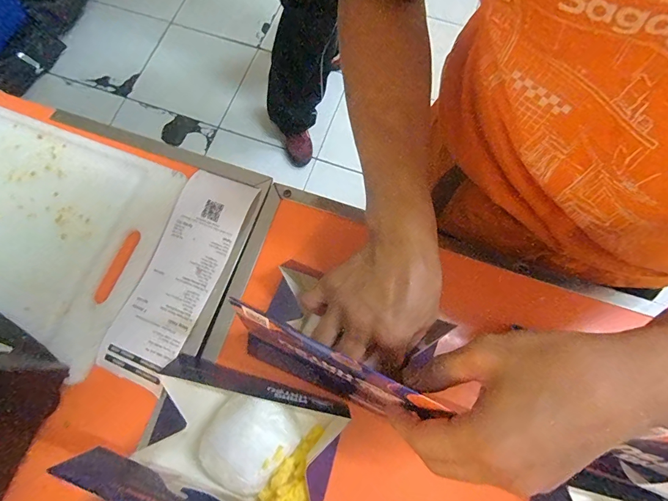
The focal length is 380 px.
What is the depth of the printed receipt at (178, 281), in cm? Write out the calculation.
Endpoints: (232, 180), (126, 377)
Actual size ≈ 24.2 cm
Size in pixels = √((232 − 126)² + (377 − 180)²) = 224 px
Depth = focal length × actual size ÷ size in pixels = 380 × 24.2 ÷ 224 = 41.1 cm
